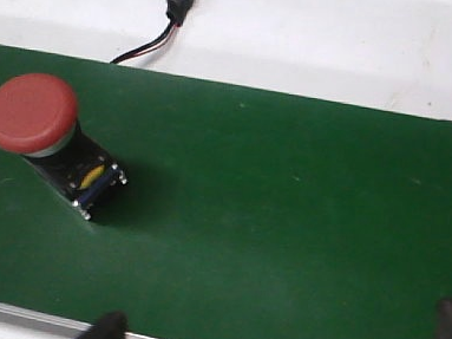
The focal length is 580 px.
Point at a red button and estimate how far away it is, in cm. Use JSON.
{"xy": [32, 110], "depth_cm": 22.9}
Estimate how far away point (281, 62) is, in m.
0.42
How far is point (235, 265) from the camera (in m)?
0.29
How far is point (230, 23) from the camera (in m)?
0.44
